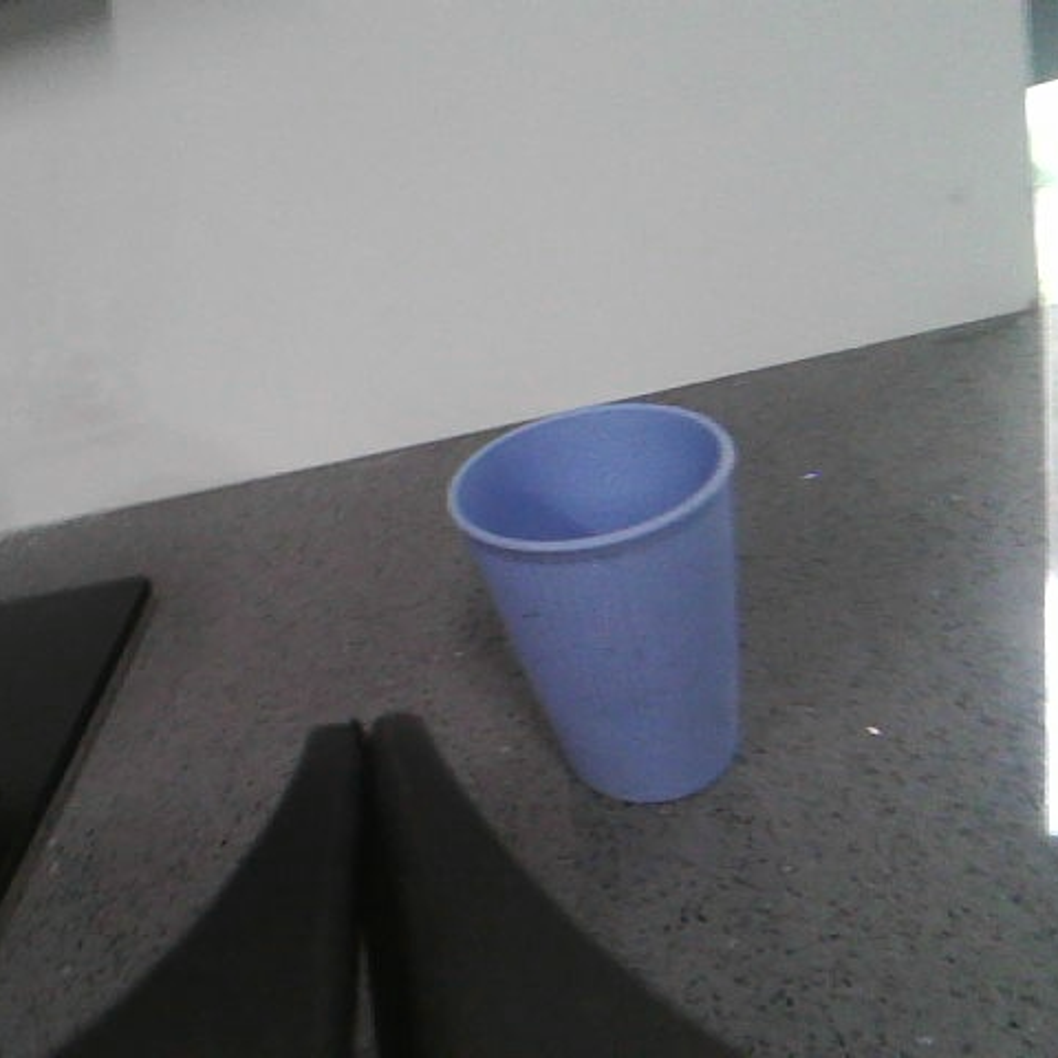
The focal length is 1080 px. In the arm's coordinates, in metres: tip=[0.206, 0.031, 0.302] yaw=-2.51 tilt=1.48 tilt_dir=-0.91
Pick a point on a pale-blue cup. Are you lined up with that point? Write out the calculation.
Pale-blue cup: at (611, 598)
Spot straight below the gripper: below the picture
Gap right in the picture: about 0.041 m
Gap up in the picture: about 0.154 m
Picture right, in the arm's axes = (cos(yaw), sin(yaw)) = (cos(-2.51), sin(-2.51)) = (-0.807, -0.590)
Picture up, in the arm's axes = (-sin(yaw), cos(yaw)) = (0.590, -0.807)
Move = gap right * picture right + gap up * picture up = 0.041 * (-0.807, -0.590) + 0.154 * (0.590, -0.807) = (0.058, -0.148) m
New position = tip + move = (0.206, 0.031) + (0.058, -0.148) = (0.264, -0.117) m
Length of the move = sqrt(0.058^2 + (-0.148)^2) = 0.159 m
Lined up (within 0.02 m)? 0.159 >= 0.02, so no
